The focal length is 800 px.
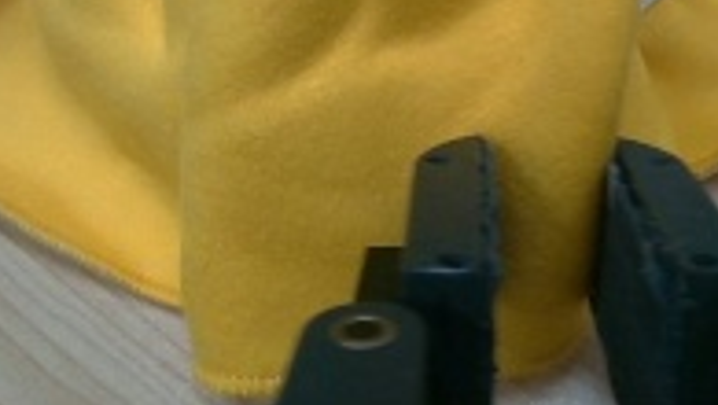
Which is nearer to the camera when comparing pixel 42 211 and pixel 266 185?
pixel 266 185

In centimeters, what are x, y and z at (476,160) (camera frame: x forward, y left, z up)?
(8.6, -1.3, 0.5)

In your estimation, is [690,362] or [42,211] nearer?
[690,362]

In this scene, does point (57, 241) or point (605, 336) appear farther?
point (57, 241)

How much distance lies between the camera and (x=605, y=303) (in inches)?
3.50

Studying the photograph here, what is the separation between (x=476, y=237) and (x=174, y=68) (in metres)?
0.056

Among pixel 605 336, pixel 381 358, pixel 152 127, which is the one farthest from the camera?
pixel 152 127

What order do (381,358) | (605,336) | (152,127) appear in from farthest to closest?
(152,127), (605,336), (381,358)

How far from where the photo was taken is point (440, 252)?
7.3 centimetres

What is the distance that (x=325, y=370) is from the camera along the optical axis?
0.066m

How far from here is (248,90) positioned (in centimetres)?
9.2

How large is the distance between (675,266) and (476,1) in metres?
0.037

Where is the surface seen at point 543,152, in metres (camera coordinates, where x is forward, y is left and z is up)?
(0.087, -0.021, 0.006)

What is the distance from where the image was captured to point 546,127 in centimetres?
8.6

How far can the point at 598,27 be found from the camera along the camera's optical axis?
0.083 metres

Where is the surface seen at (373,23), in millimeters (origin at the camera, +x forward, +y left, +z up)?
(91, -2, 20)

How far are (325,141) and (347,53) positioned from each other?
10 millimetres

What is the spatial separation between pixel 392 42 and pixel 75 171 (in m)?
0.081

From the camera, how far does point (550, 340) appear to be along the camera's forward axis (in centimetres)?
9.9

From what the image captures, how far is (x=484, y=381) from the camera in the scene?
0.074m

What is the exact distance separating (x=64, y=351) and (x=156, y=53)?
0.167 feet

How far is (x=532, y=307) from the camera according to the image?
94 mm
